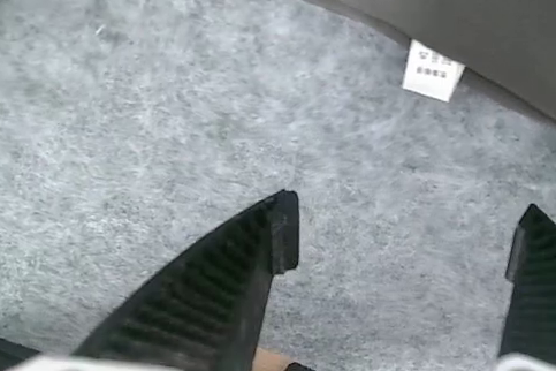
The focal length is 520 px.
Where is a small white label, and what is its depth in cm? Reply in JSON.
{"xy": [432, 72], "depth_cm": 15.2}
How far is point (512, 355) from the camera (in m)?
0.081
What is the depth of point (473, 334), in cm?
21.9
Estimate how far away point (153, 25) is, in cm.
16.1
